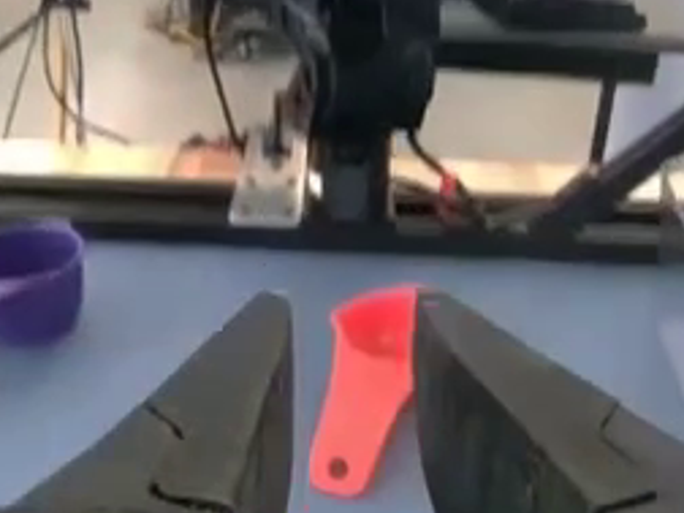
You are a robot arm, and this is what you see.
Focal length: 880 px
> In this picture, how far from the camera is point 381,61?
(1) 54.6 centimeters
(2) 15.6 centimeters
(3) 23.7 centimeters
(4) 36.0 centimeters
1
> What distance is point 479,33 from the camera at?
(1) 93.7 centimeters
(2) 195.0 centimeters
1
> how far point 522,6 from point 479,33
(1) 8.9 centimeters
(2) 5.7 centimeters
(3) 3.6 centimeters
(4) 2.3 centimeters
2
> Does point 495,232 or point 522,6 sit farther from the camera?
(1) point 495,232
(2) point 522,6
2
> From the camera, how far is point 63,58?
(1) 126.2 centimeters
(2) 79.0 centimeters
1
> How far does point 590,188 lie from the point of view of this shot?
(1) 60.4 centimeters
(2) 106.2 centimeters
1
